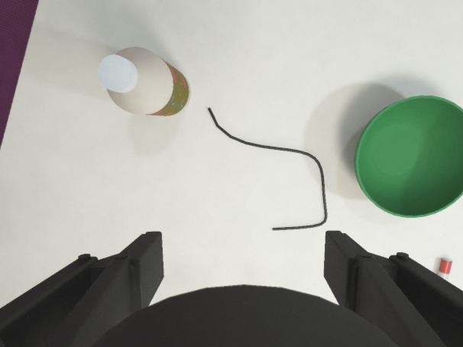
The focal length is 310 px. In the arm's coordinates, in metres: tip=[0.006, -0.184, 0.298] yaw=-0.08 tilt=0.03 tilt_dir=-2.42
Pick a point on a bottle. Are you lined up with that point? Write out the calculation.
Bottle: pixel (144, 82)
Where the gripper would land: (247, 169)
Gap right in the picture ≈ -0.095 m
Gap up in the picture ≈ 0.105 m
Picture right, in the arm's axes = (cos(yaw), sin(yaw)) = (cos(-0.08), sin(-0.08)) = (0.997, -0.080)
Picture up, in the arm's axes = (-sin(yaw), cos(yaw)) = (0.080, 0.997)
Move = gap right × picture right + gap up × picture up = -0.095 × (0.997, -0.080) + 0.105 × (0.080, 0.997) = (-0.086, 0.112) m
Goal = tip + move = (0.006, -0.184) + (-0.086, 0.112) = (-0.080, -0.072) m
Distance to move = √((-0.086)² + 0.112²) = 0.141 m
Lined up (within 0.02 m)? 0.141 ≥ 0.02, so no
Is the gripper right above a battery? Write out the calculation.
Battery: pixel (445, 268)
Where the gripper would land: (247, 169)
Gap right in the picture ≈ 0.299 m
Gap up in the picture ≈ -0.152 m
Picture right, in the arm's axes = (cos(yaw), sin(yaw)) = (cos(-0.08), sin(-0.08)) = (0.997, -0.080)
Picture up, in the arm's axes = (-sin(yaw), cos(yaw)) = (0.080, 0.997)
Move = gap right × picture right + gap up × picture up = 0.299 × (0.997, -0.080) + (-0.152) × (0.080, 0.997) = (0.286, -0.175) m
Goal = tip + move = (0.006, -0.184) + (0.286, -0.175) = (0.292, -0.359) m
Distance to move = √(0.286² + (-0.175)²) = 0.335 m
Lined up (within 0.02 m)? 0.335 ≥ 0.02, so no
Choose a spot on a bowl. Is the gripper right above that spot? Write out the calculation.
Bowl: pixel (417, 156)
Where the gripper would land: (247, 169)
Gap right in the picture ≈ 0.244 m
Gap up in the picture ≈ 0.018 m
Picture right, in the arm's axes = (cos(yaw), sin(yaw)) = (cos(-0.08), sin(-0.08)) = (0.997, -0.080)
Picture up, in the arm's axes = (-sin(yaw), cos(yaw)) = (0.080, 0.997)
Move = gap right × picture right + gap up × picture up = 0.244 × (0.997, -0.080) + 0.018 × (0.080, 0.997) = (0.245, -0.002) m
Goal = tip + move = (0.006, -0.184) + (0.245, -0.002) = (0.251, -0.186) m
Distance to move = √(0.245² + (-0.002)²) = 0.245 m
Lined up (within 0.02 m)? 0.245 ≥ 0.02, so no
